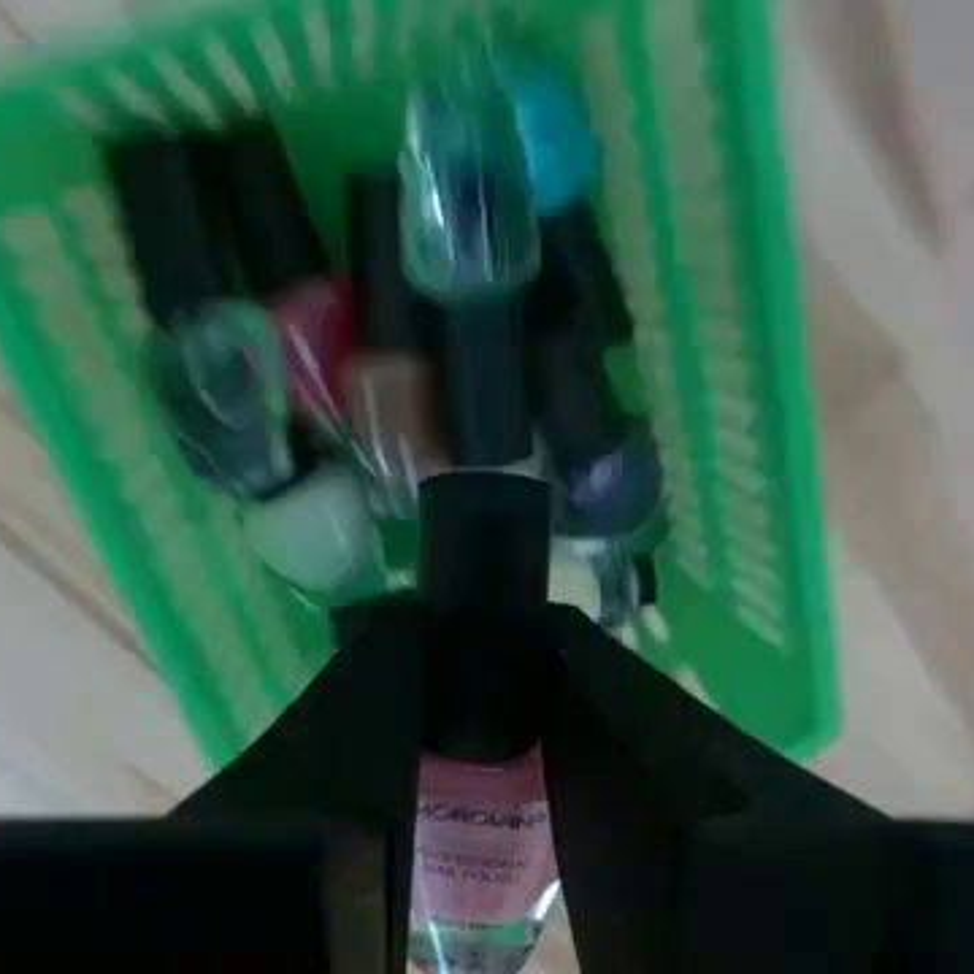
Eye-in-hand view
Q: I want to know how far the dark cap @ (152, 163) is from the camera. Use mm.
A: The estimated depth of the dark cap @ (152, 163) from the camera is 126 millimetres.
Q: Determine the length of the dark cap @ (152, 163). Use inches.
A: The true length of the dark cap @ (152, 163), not its pixel size, is 1.0 inches.
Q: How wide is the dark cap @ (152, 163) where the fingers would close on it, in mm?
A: From the image, the width of the dark cap @ (152, 163) is estimated at 12 millimetres.
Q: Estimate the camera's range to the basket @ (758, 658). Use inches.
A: The depth of the basket @ (758, 658) is 7.2 inches.
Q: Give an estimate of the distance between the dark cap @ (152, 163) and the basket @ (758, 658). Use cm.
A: As the crow flies, the dark cap @ (152, 163) to the basket @ (758, 658) is 14.9 centimetres.
